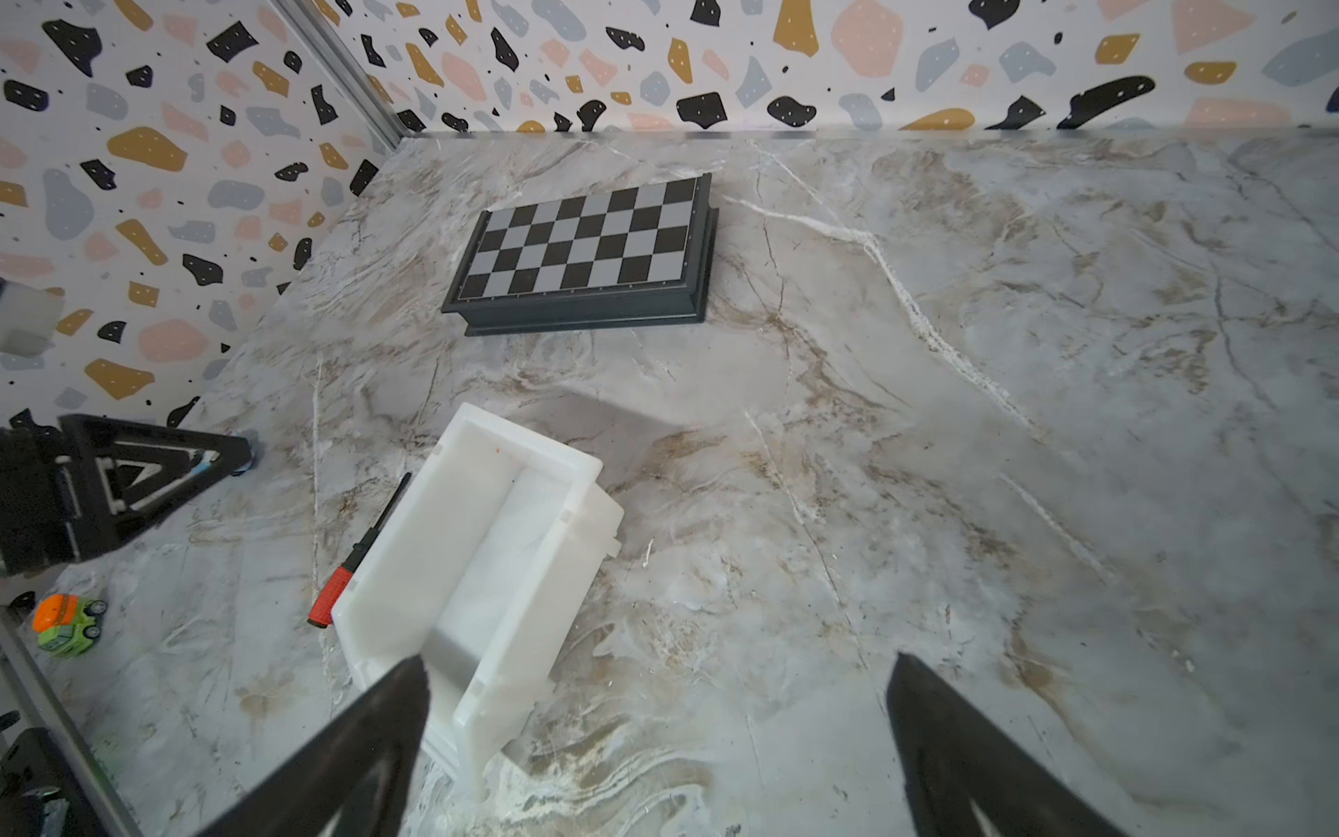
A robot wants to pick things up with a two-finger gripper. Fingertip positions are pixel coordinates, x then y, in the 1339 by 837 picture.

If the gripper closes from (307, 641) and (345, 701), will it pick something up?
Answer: No

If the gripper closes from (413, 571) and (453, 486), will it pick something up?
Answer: No

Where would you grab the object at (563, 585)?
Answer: [[505, 605], [579, 647]]

